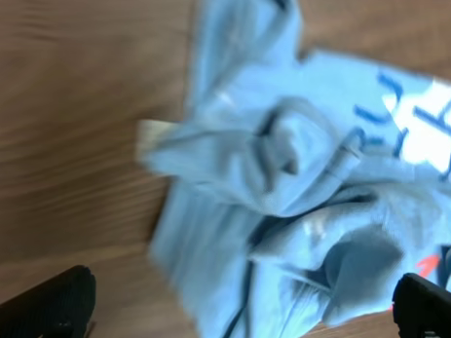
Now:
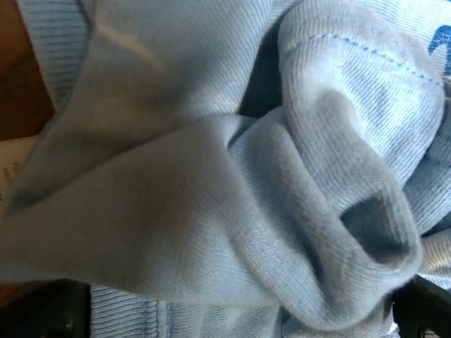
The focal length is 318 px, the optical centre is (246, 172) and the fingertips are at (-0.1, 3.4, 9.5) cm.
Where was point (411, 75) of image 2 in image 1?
[324, 136]
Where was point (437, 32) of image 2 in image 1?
[355, 130]
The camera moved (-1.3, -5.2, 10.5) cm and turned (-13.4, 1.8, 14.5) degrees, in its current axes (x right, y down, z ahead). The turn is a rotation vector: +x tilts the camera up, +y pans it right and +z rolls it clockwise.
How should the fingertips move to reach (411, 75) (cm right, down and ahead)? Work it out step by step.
Match in image 1: (324, 136)
Lens distortion: small
Without the rotation = (324, 136) rotated by (13.4, -1.8, -14.5) degrees = (296, 40)
Parallax in x = 296 - 411 = -115 px
Pixels from centre = 296 - 246 = 50 px
Depth = (focal length * move right - pixels from centre * move ahead) / parallax = (318 * (-1.3) - 50 * 10.5) / (-115) = (-413.4 - 525) / (-115) = -938.4 / (-115) = 8.2 cm
Right of the camera = (x - centre x) * depth / focal length = (411 - 246) * 8.2 / 318 = 4.3 cm
Down from the camera = (y - centre y) * depth / focal length = (75 - 172) * 8.2 / 318 = -2.5 cm
Offset = (right, down, depth) - fingertips = (4.3, -2.5, 8.2) - (-0.1, 3.4, 9.5) = (4.4, -5.9, -1.3) cm
Between the fingers? no
